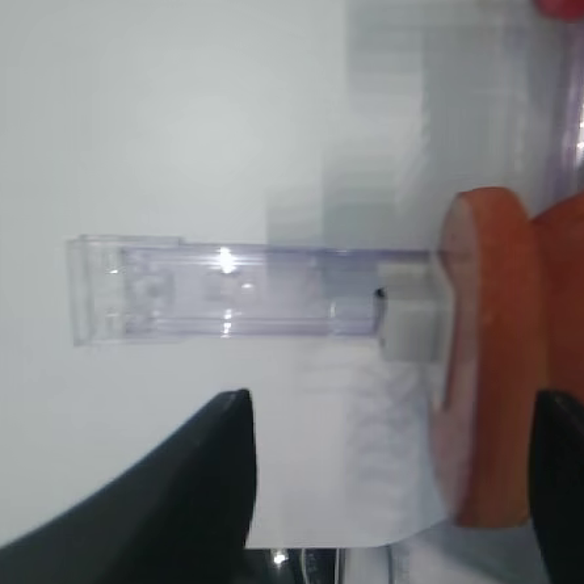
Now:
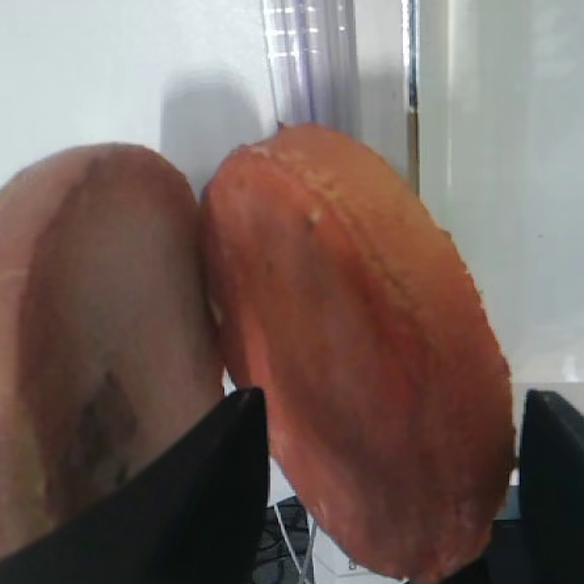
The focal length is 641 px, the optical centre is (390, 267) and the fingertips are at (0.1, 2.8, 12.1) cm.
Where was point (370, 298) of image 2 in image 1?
out of view
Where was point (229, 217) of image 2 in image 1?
[558, 243]
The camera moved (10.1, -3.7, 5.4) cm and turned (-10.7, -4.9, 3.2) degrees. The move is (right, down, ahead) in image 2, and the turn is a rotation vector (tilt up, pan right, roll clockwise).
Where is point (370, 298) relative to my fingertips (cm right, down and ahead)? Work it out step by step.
Match in image 1: out of view, so can't triangulate
Estimated depth ≈ 10.2 cm
Right of the camera = (x - centre x) · depth / focal length = (370 - 390) · 10.2 / 641 = -0.3 cm
Down from the camera = (y - centre y) · depth / focal length = (298 - 267) · 10.2 / 641 = 0.5 cm
From the fingertips = (right, down, depth) - fingertips = (-0.3, 0.5, 10.2) - (0.1, 2.8, 12.1) = (-0.4, -2.3, -1.9) cm
Between the fingers? no
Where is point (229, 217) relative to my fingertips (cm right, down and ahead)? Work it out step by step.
Match in image 1: (558, 243)
Lens distortion: small
With the camera's turn undone = (558, 243) rotated by (10.7, 4.9, -3.2) degrees = (618, 107)
Shift in x = 618 - 229 = 389 px
Pixels from centre = 618 - 390 = 228 px
Depth = (focal length · move right - pixels from centre · move ahead) / shift = (641 · 10.1 - 228 · 5.4) / 389 = (6474.1 - 1231.2) / 389 = 5242.9 / 389 = 13.5 cm
Right of the camera = (x - centre x) · depth / focal length = (229 - 390) · 13.5 / 641 = -3.4 cm
Down from the camera = (y - centre y) · depth / focal length = (217 - 267) · 13.5 / 641 = -1.1 cm
From the fingertips = (right, down, depth) - fingertips = (-3.4, -1.1, 13.5) - (0.1, 2.8, 12.1) = (-3.5, -3.9, 1.4) cm
Between the fingers? no
